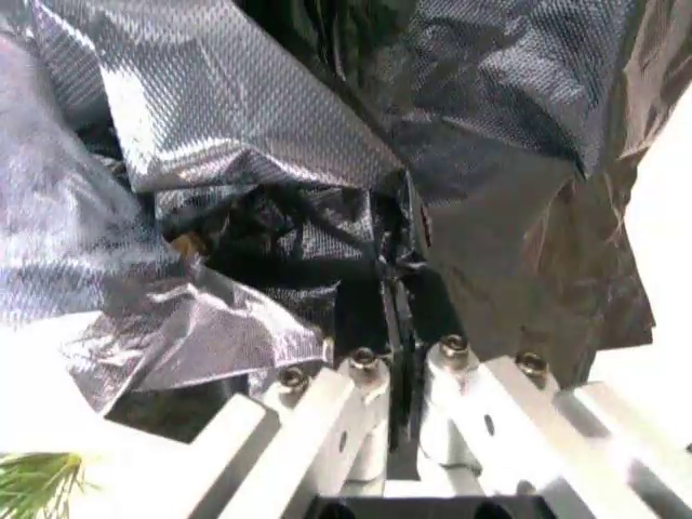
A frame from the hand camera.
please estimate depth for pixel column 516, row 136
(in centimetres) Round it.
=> 15 cm from the camera.
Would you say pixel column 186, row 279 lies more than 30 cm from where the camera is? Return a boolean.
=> False
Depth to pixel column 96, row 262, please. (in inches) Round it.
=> Its depth is about 4 in.
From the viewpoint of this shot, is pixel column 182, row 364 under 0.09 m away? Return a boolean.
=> False
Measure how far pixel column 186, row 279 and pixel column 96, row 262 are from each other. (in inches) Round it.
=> ~1 in
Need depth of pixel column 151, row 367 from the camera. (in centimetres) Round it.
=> About 12 cm from the camera.
